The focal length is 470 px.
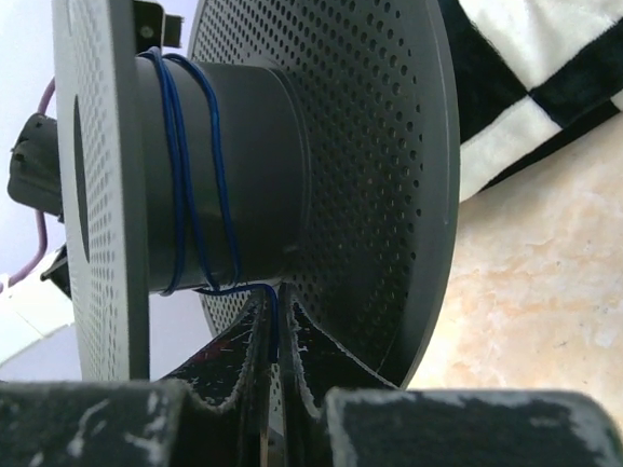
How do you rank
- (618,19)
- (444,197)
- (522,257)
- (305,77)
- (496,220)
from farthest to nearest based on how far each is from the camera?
(496,220) > (522,257) > (618,19) > (305,77) > (444,197)

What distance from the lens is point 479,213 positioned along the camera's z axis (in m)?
0.50

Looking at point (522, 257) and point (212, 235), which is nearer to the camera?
point (212, 235)

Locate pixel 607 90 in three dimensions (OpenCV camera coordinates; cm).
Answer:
(23.2, -11.3, 37.3)

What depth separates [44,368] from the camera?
0.74 m

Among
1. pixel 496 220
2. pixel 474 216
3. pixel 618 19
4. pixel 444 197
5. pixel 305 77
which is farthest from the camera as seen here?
pixel 474 216

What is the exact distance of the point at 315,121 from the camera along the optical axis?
0.15 meters

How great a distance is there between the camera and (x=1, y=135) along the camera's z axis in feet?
2.25

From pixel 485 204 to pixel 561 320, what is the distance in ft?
0.54

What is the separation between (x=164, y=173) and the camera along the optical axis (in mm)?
143

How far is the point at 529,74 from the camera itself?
14.86 inches

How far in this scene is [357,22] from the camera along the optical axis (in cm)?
12.5

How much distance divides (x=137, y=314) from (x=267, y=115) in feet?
0.29

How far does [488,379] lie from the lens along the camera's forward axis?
0.41 metres

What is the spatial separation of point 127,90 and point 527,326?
39.3 cm

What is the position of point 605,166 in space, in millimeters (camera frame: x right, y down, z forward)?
(246, -56, 400)

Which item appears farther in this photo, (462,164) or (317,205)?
(462,164)

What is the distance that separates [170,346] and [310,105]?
2.477 ft

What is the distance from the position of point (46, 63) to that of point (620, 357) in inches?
31.56

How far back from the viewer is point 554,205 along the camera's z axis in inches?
16.80

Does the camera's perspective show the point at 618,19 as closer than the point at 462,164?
Yes

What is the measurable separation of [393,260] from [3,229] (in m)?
0.78

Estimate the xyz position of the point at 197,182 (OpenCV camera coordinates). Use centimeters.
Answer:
(-3.7, -1.6, 14.8)
